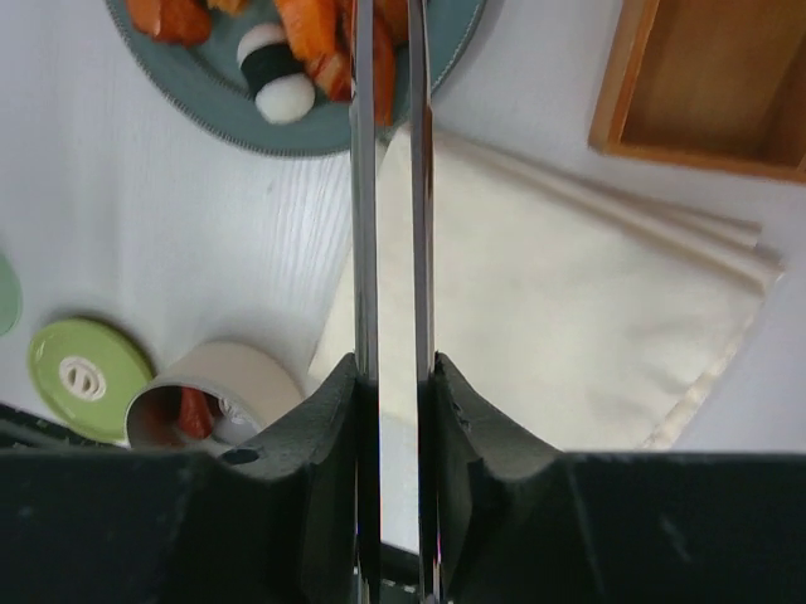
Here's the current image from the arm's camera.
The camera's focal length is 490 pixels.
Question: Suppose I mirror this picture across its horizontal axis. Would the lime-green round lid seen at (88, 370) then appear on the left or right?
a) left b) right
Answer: a

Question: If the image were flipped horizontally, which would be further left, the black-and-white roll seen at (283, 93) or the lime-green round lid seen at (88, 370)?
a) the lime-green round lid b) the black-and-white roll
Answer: b

